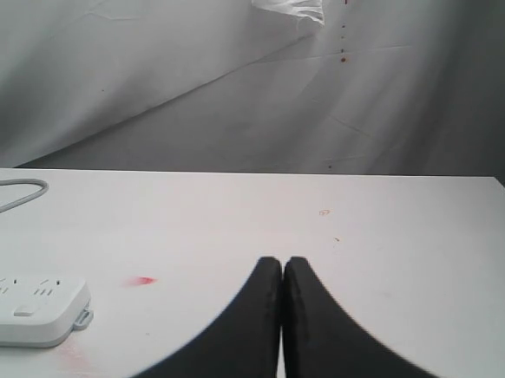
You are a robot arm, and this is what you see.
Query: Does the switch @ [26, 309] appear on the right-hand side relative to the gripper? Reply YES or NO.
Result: NO
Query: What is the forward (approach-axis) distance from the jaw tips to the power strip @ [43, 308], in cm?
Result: 21.8
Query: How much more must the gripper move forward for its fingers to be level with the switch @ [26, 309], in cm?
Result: 21.5
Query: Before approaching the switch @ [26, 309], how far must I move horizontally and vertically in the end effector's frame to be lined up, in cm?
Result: 21.5 left, 15.4 down
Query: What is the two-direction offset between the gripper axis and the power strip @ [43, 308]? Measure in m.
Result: 0.202 left, 0.153 down
